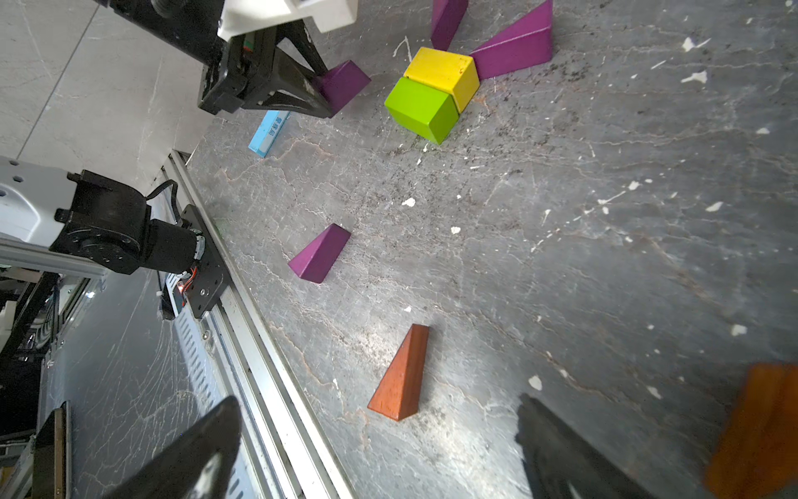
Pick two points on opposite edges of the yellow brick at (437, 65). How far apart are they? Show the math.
Physical size ≈ 6.5 cm
Edges: (417, 52), (475, 91)
Size in pixels = √((475 − 417)² + (91 − 52)²) = 70 px
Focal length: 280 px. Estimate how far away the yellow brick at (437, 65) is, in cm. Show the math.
Distance = focal length × physical size ÷ size in pixels = 280 × 6.5 ÷ 70 = 26.0 cm
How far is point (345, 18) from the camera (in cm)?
16.4
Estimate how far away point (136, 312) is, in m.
0.469
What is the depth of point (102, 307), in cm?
55.4
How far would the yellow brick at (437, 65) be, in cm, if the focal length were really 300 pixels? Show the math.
Distance = focal length × physical size ÷ size in pixels = 300 × 6.5 ÷ 70 = 27.9 cm
